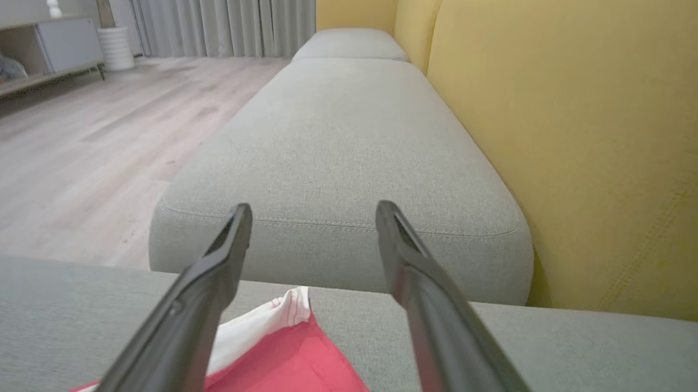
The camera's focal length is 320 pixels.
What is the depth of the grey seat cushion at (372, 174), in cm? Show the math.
Physical span ~ 51.6 cm
Edges: (191, 158), (505, 187)
Apparent span = sqrt((505 - 191)**2 + (187 - 158)**2) = 315 px
Depth = focal length * physical span / apparent span = 320 * 51.6 / 315 = 52.4 cm
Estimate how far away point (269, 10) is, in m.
3.106
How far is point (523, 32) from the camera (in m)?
0.559
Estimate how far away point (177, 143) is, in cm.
146.9
